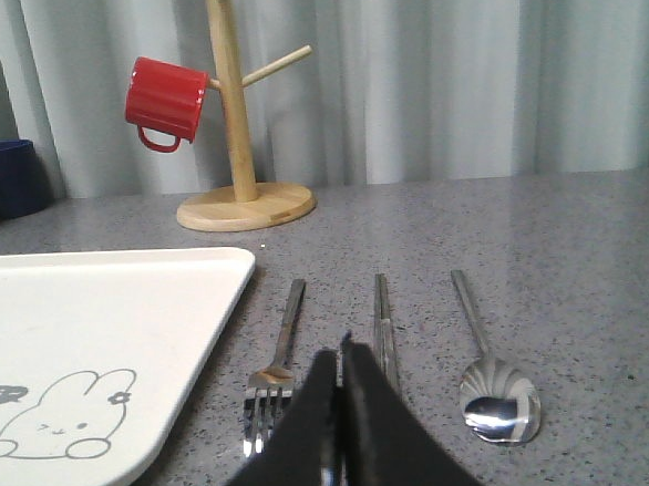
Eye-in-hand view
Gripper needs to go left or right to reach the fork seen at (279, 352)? Hmm, left.
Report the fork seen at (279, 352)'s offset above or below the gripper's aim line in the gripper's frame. You'd move 10.5 cm down.
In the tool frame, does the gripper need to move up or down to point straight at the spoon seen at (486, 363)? Move the gripper down.
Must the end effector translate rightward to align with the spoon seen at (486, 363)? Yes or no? Yes
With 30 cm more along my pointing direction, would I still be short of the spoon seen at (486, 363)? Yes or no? No
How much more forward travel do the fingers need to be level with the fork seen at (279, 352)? Approximately 17.9 cm.
